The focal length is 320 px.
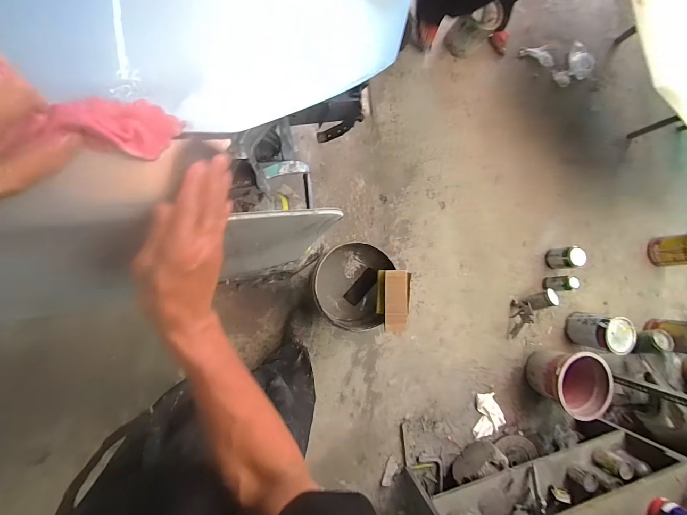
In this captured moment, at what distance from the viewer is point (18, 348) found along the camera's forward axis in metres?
1.295

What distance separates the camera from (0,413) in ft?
4.154

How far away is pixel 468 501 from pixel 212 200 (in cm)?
142.2

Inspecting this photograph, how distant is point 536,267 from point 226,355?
5.810ft

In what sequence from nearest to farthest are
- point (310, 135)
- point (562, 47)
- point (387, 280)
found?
1. point (387, 280)
2. point (310, 135)
3. point (562, 47)

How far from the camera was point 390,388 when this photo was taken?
1.448m

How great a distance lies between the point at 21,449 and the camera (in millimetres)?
1234

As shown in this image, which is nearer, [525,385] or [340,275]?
[340,275]

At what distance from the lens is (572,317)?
1.633 m

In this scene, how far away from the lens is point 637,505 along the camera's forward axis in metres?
1.007

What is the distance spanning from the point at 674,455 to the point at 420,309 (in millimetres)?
995

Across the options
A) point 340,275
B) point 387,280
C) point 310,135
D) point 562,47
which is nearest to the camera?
point 387,280

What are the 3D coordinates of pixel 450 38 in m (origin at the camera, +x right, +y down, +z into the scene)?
(0.526, -1.078, 1.557)

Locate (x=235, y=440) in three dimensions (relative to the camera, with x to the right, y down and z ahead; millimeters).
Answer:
(-115, 195, 337)

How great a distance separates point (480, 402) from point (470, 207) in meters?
0.955

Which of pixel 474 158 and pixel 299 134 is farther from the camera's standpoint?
pixel 474 158

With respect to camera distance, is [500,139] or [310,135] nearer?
[310,135]

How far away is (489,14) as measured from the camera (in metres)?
1.407

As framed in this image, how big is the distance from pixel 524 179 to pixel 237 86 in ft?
5.034

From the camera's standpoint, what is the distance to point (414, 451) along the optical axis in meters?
1.407

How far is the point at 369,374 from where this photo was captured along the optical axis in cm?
144.3

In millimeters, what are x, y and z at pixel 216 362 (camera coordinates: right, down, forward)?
(-135, 111, 334)

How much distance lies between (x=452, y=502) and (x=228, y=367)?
1241 mm
